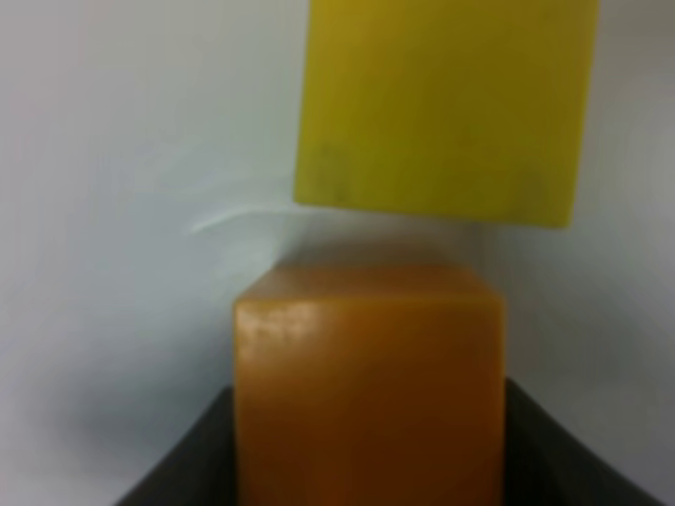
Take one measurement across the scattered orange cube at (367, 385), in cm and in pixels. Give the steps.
Real size ≈ 4.2 cm
Edges: (235, 385), (503, 385)
Size in the image = 503 − 235 = 268 px
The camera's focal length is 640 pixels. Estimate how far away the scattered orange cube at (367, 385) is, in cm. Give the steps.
Depth = focal length × real size ÷ size in the image = 640 × 4.2 ÷ 268 = 10.0 cm
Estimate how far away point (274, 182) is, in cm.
12.9
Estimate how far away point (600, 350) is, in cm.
12.9
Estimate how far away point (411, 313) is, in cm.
9.7
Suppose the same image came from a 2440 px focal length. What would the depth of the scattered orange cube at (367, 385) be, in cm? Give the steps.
Depth = focal length × real size ÷ size in the image = 2440 × 4.2 ÷ 268 = 38.2 cm
